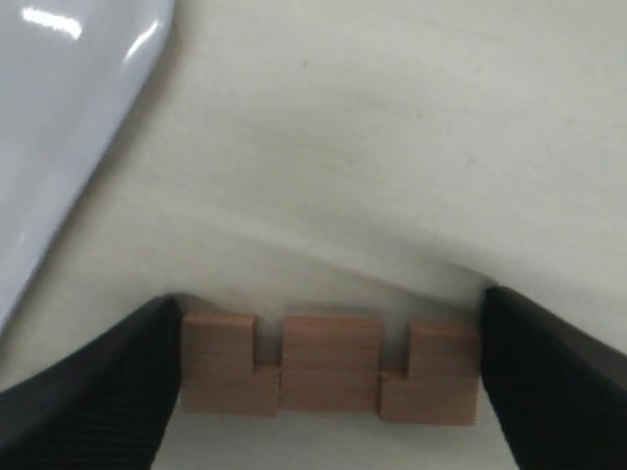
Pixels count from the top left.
From where this photo was taken, how far away is the surface at <400, 202>? Round it.
Answer: 12 centimetres
depth of the surface at <386, 117> relative to the surface at <107, 343>, how much more
Round it.
Answer: 2 centimetres
How distant is the surface at <480, 250> from the surface at <371, 71>? Round it.
Answer: 5 centimetres
distance camera the surface at <480, 250>
Round it.
Answer: 12 centimetres
Give me the range from the camera to the surface at <371, 71>. Round it.
Answer: 11 centimetres
Between the surface at <312, 140> and the surface at <434, 219>, what's the distance? Round it.
Answer: 4 centimetres
Distance of the surface at <312, 140> from the lens? Round it.
Answer: 11 centimetres
Kindly provide the distance between the surface at <386, 117> and the surface at <107, 343>. Round it.
Answer: 8 centimetres
